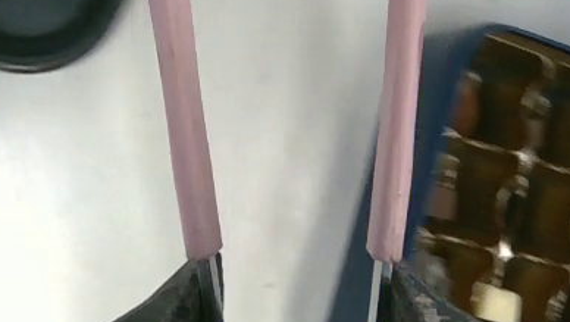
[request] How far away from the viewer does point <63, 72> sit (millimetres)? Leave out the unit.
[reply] 264
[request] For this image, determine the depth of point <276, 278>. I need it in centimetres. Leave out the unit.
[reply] 29.6
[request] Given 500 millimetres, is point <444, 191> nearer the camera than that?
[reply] yes
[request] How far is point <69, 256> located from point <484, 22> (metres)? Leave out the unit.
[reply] 0.223
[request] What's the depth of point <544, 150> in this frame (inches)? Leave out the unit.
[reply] 11.0
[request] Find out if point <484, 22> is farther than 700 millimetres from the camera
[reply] no
